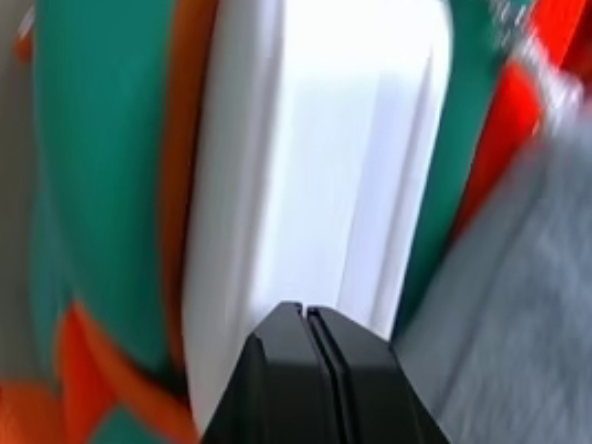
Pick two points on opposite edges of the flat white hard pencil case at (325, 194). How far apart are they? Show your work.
Actual size: about 3.4 cm
Edges: (194, 179), (418, 206)
Size in pixels = sqrt((418 - 194)^2 + (206 - 179)^2) = 226 px
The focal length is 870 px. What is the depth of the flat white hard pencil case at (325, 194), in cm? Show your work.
Depth = focal length * actual size / size in pixels = 870 * 3.4 / 226 = 13.1 cm
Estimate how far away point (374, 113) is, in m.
0.12
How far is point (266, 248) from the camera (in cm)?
12.6
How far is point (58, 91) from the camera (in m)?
0.13
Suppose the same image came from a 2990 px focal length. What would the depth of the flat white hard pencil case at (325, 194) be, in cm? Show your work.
Depth = focal length * actual size / size in pixels = 2990 * 3.4 / 226 = 45.0 cm
